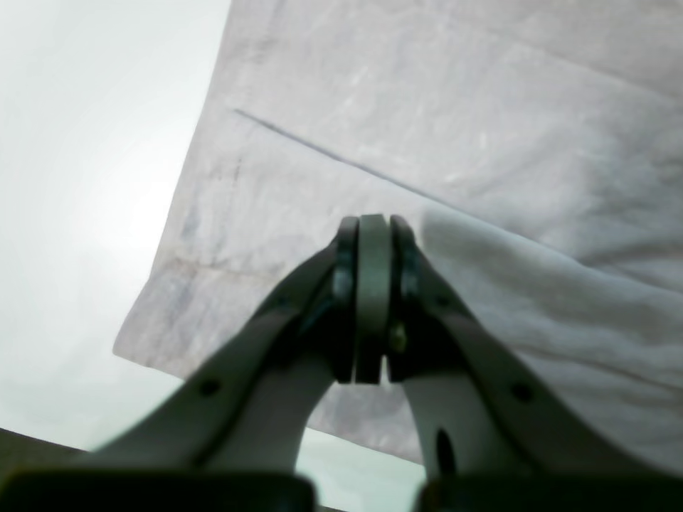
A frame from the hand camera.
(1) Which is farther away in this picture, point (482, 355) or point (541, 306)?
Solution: Point (541, 306).
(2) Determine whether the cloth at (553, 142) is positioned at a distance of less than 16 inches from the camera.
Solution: Yep.
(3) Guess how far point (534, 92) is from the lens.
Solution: 7.3 inches.
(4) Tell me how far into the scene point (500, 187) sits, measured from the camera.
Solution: 7.5 inches.
